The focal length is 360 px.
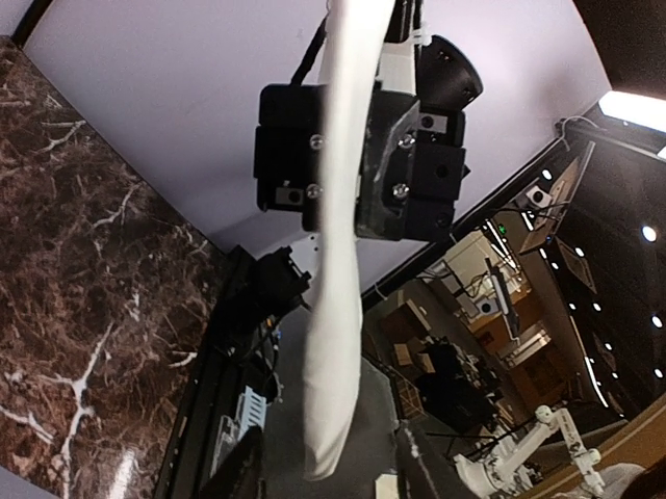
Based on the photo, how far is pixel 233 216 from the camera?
0.724 m

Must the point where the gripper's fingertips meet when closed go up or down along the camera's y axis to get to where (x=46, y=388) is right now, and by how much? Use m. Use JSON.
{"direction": "down", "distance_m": 0.074}

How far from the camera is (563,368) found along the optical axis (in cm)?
424.0

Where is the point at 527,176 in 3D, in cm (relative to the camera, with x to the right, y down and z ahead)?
(44.1, -16.3, 68.2)

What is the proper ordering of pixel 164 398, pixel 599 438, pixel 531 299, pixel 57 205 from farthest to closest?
pixel 531 299 → pixel 599 438 → pixel 57 205 → pixel 164 398

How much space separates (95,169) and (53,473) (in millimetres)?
464

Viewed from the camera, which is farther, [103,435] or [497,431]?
[497,431]

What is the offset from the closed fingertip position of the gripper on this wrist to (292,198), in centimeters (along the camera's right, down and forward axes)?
(-1.8, -8.1, 8.7)

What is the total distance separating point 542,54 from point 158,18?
0.780m

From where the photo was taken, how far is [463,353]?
3.651m

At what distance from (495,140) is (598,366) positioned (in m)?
5.705

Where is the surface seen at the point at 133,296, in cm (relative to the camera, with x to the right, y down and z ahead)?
(-25.0, 6.0, 42.1)

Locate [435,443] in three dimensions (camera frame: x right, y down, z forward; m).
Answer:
(0.982, 1.701, 2.744)

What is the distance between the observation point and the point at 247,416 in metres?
0.441

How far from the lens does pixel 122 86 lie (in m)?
0.592

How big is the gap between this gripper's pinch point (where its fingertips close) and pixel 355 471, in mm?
546

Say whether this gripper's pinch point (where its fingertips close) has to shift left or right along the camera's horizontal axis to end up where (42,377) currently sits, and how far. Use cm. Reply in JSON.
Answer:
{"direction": "left", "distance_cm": 26.7}

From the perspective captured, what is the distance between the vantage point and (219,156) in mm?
668

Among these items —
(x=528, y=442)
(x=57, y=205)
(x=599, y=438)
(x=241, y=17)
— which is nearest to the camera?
(x=57, y=205)

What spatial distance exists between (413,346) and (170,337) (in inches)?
139.35

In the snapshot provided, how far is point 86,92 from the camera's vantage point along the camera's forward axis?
0.588 meters

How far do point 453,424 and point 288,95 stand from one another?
3.849 meters

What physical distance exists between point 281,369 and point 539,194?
0.651 metres

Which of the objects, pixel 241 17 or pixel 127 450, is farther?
pixel 241 17

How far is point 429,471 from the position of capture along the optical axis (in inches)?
2.63

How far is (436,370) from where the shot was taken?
11.044 feet
